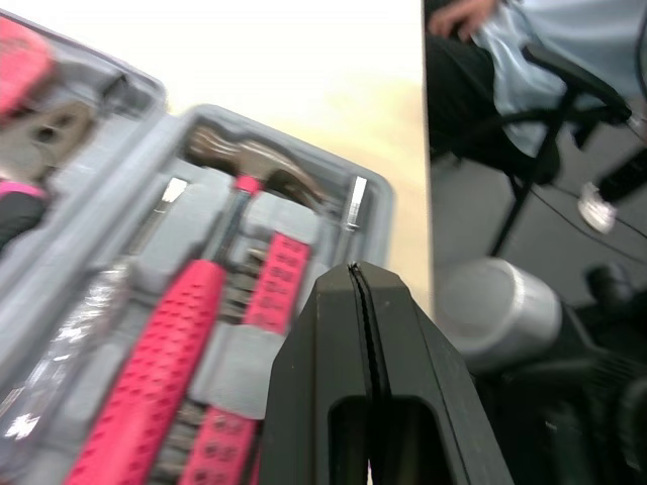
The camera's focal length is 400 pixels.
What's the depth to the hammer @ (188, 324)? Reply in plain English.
It's about 6 in away.
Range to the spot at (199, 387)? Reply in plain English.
Roughly 5 in from the viewpoint.
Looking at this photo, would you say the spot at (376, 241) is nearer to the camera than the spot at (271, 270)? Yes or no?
no
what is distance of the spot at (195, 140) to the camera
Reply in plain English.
Approximately 8 in.
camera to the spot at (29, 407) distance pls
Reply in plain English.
About 5 in from the camera.
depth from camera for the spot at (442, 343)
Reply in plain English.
It's 3 in away.
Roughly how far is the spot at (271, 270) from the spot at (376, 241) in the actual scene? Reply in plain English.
Roughly 2 in in a straight line.
